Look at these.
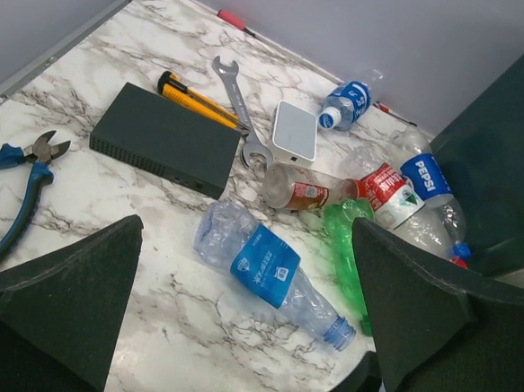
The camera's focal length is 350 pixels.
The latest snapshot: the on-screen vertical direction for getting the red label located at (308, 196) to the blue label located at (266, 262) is down
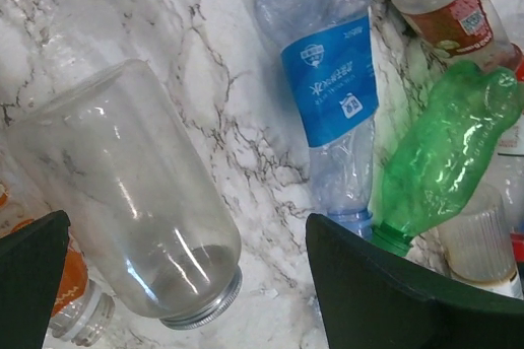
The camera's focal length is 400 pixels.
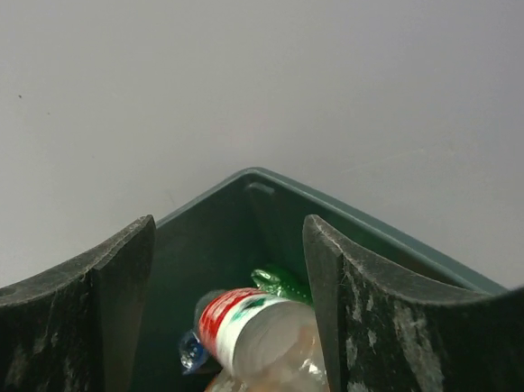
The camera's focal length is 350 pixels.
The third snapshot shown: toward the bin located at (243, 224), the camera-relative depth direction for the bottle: farther
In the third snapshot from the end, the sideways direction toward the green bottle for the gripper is right.
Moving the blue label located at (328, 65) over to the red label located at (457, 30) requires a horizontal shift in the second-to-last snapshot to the right.
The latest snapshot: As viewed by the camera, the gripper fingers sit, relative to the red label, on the right.
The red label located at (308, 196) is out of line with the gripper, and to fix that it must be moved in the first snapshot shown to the left.
